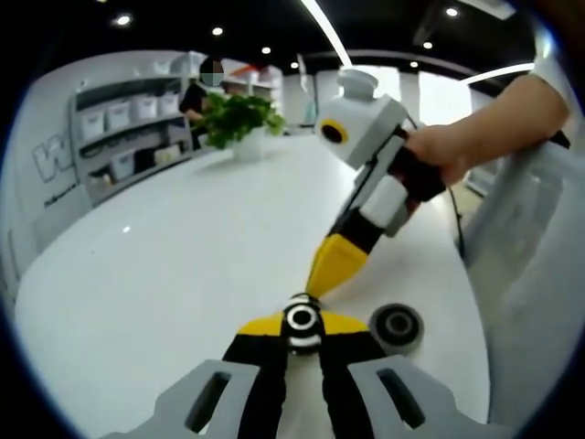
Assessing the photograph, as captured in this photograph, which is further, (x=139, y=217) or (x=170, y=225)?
(x=139, y=217)

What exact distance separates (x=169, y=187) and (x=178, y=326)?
0.565 metres

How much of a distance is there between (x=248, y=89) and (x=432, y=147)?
3604mm

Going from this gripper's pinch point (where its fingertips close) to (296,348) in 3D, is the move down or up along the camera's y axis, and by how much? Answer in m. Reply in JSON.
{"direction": "down", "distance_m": 0.019}

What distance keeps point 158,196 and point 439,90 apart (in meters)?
5.623

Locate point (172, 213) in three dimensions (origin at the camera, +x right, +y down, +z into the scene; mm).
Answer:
(-263, -26, 347)

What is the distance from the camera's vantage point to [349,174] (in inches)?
18.58

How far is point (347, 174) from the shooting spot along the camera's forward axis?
1.552 feet

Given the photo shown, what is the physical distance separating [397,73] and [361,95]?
211.59 inches

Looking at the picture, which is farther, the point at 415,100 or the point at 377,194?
the point at 415,100

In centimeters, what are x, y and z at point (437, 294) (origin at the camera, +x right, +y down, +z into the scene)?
(13.2, 6.5, 14.1)

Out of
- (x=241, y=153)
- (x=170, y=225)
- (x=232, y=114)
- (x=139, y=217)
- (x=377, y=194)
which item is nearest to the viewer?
(x=377, y=194)

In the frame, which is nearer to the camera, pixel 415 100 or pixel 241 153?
pixel 241 153

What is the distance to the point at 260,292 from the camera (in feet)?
0.557

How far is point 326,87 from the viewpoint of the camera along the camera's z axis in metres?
4.109

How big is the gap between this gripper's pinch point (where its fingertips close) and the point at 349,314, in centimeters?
4.9

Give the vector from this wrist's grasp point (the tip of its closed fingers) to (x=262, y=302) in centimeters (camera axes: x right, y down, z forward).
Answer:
(-3.4, 0.8, 4.4)

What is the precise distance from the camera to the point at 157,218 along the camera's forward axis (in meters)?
0.336

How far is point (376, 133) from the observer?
0.442ft

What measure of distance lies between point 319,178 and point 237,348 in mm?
423

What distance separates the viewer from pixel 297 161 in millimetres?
635

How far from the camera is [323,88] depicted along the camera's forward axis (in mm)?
4157

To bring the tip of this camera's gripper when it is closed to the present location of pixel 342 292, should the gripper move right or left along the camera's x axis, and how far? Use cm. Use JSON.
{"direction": "right", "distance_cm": 3.6}

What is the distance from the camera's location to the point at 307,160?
0.635 meters

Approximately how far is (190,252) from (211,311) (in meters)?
0.108

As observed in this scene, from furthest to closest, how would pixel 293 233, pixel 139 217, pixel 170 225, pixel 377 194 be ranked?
pixel 139 217, pixel 170 225, pixel 293 233, pixel 377 194

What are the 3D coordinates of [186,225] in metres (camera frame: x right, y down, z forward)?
(-0.189, -0.001, 0.294)
